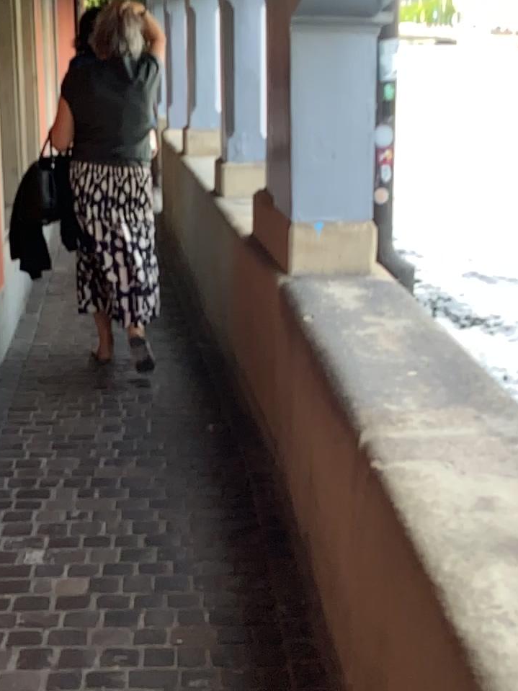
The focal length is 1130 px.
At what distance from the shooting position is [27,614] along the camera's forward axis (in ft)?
9.62

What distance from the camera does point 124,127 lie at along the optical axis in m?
4.91

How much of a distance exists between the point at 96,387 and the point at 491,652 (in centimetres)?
342

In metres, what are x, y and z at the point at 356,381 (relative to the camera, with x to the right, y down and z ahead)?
(0.23, 0.09, 2.72)

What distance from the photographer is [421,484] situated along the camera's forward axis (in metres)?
2.13

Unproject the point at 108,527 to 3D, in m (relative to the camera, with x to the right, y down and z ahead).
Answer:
(-0.46, 0.56, 3.47)

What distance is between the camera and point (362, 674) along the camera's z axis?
221 cm

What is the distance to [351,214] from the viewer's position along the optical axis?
3.89m

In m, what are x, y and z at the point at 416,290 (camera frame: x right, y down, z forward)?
(0.50, -0.18, 3.62)

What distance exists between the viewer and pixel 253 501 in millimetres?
3686

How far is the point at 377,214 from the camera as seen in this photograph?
4088 millimetres

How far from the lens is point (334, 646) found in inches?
97.3

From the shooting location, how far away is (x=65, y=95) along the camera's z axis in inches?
190
